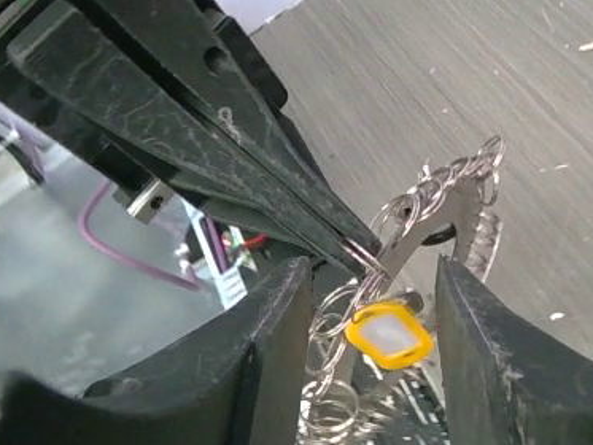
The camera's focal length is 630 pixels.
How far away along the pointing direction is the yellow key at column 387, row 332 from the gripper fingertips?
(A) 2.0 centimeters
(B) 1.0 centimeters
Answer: (A)
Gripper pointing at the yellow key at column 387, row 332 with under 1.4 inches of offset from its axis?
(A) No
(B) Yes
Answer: (A)
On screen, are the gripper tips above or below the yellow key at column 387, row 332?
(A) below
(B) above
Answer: (B)
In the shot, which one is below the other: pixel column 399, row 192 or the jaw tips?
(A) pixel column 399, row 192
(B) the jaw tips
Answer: (B)
